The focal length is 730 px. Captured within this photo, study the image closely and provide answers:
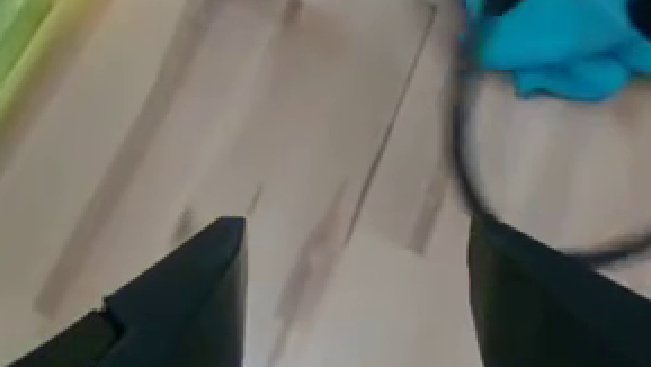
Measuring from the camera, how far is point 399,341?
0.400m

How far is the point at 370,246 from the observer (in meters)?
0.408

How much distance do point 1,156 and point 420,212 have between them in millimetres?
227

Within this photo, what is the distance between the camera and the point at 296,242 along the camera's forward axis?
396mm

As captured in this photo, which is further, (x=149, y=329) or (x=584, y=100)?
(x=584, y=100)

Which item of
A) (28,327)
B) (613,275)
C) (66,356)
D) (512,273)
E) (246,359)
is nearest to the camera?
(66,356)

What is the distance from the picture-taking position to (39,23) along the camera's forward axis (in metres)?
0.343

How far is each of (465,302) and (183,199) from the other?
16.6 cm

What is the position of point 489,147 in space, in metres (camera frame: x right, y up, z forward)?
(0.099, 0.023, 0.448)

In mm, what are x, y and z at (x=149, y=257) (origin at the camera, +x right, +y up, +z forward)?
(-89, -37, 369)

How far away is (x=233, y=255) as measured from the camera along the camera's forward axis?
0.093 metres

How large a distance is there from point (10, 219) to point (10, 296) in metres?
0.037

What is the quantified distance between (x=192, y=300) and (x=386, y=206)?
343 mm

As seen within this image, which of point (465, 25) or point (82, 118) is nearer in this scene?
point (82, 118)

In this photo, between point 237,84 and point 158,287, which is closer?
point 158,287

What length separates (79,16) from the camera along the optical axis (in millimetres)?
387

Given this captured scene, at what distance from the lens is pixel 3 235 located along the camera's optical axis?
0.349m

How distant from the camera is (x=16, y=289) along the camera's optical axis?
0.346 m

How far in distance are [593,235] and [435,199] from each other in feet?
0.346

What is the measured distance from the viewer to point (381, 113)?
431 mm

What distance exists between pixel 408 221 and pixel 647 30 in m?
0.165

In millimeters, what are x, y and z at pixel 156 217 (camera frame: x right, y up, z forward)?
(-87, -17, 375)

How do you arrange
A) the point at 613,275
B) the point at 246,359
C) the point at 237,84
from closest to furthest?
the point at 246,359 < the point at 237,84 < the point at 613,275
